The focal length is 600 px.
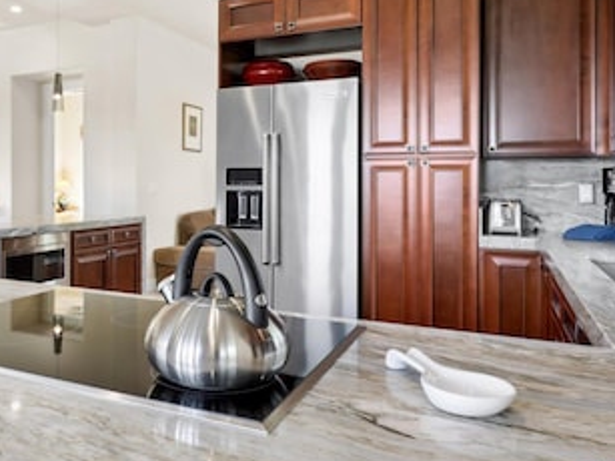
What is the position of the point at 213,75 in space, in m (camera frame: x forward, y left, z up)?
(7.32, 1.18, 1.93)

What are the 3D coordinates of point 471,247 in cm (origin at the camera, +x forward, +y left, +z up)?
(322, -77, -7)

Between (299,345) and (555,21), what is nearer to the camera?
(299,345)

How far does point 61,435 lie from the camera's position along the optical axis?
2.20 feet

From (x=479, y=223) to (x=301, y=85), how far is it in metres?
1.15

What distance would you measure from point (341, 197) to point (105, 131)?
333 cm

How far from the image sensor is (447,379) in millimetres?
916

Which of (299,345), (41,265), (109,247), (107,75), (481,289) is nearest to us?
(299,345)

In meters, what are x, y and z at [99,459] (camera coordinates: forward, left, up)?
(0.62, 0.22, -0.24)

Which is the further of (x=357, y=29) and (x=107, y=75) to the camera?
(x=107, y=75)

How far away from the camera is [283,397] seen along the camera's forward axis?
0.83 metres

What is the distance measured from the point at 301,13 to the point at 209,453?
3164 millimetres

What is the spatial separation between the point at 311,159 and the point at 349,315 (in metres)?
0.86

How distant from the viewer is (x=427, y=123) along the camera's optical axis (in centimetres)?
326

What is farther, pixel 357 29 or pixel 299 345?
pixel 357 29

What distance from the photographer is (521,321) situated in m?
3.08

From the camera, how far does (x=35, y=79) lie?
6.14 meters

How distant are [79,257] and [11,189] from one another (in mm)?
2257

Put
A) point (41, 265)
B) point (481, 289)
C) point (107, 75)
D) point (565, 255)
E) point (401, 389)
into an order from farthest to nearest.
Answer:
point (107, 75)
point (41, 265)
point (481, 289)
point (565, 255)
point (401, 389)

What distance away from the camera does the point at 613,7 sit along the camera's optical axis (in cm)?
308

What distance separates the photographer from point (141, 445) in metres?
0.66

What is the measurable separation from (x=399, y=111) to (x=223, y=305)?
8.51 feet

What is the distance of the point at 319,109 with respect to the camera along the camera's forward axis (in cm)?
332
